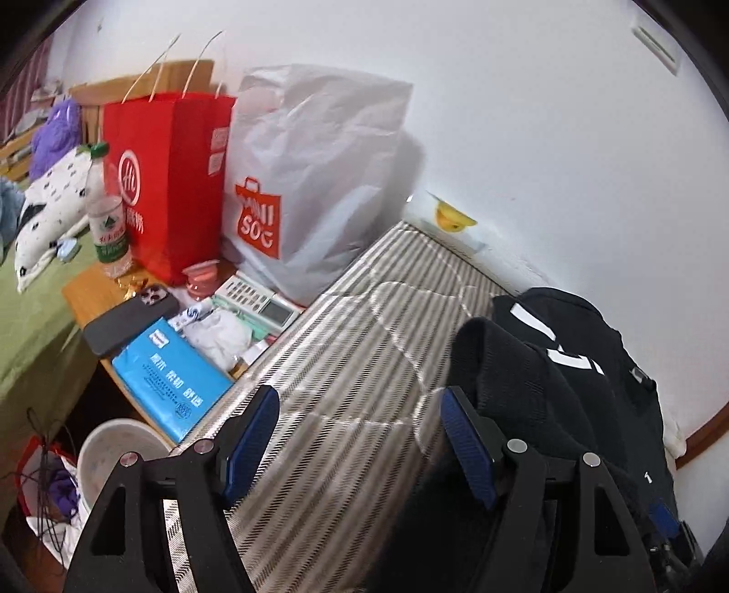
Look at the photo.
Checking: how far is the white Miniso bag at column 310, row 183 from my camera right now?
28 cm
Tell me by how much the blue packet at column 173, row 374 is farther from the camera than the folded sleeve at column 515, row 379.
8 cm
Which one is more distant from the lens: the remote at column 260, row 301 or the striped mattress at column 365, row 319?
the remote
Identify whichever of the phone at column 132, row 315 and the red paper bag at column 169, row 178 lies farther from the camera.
the phone
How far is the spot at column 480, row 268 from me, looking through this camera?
32 cm
